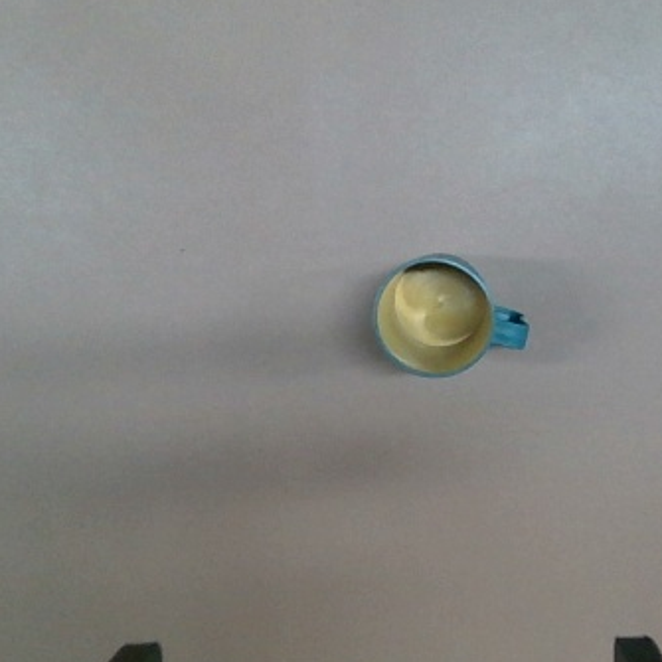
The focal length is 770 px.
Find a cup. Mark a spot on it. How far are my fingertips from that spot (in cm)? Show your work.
Where the fingertips would meet: pixel (393, 651), depth ≈ 16.4 cm
Cup: pixel (435, 315), depth ≈ 61.1 cm
Forward = object depth - fingertip depth = 61.1 - 16.4 = 44.7 cm
Right of the fingertips ≈ 0.5 cm
Down from the fingertips ≈ -10.6 cm
Total distance = √(forward² + right² + down²) = √(44.7² + 0.5² + (-10.6)²) = 45.9 cm
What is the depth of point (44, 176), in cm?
60.5
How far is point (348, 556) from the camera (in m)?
0.66
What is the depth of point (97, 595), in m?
0.68
